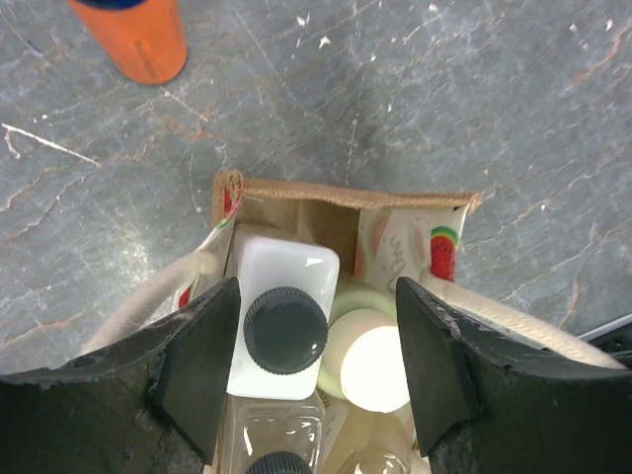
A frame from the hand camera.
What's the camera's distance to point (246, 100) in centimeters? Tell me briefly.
Somewhere near 31.8 cm.
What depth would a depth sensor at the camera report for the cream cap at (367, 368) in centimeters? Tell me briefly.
Estimated at 19.2 cm.
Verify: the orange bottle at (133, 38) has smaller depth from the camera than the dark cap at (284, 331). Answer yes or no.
no
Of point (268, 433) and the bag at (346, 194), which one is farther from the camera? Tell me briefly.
The bag at (346, 194) is further away.
